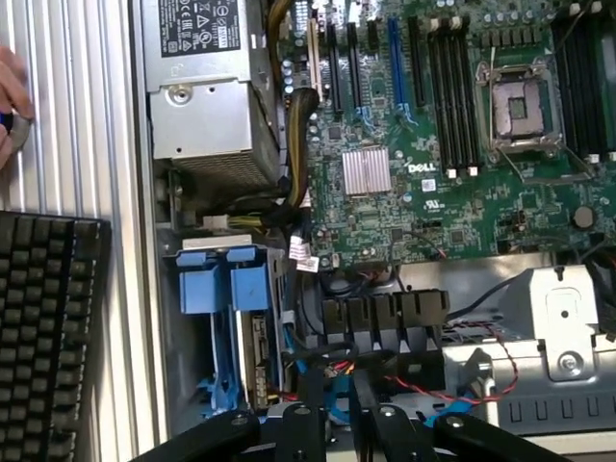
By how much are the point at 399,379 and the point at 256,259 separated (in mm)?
141

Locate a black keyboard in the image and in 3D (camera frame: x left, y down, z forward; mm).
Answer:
(48,326), at (249, 88, 361)

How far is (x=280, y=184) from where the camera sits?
0.325m

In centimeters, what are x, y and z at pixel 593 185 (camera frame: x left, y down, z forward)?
(-27.4, -4.8, 35.9)

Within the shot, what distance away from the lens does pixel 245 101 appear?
230mm

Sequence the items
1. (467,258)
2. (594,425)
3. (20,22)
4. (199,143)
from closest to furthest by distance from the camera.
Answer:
(199,143) → (594,425) → (467,258) → (20,22)

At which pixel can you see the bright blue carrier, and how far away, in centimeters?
(250,288), 23.3 centimeters

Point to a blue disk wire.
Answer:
[336, 409]

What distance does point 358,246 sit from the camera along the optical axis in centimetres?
36.5

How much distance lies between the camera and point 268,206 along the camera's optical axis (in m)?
0.309

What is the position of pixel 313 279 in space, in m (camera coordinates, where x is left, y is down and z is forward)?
(-0.006, 0.043, 0.372)

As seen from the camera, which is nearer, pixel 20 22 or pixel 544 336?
pixel 544 336

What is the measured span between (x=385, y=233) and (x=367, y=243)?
0.065 ft

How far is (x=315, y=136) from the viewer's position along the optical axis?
37.2 cm

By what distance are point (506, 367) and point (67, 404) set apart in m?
0.390

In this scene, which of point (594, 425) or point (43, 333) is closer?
point (594, 425)

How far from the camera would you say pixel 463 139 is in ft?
1.186

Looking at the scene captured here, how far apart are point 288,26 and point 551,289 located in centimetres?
33.1

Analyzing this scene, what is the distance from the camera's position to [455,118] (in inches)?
14.39

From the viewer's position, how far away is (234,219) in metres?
0.297
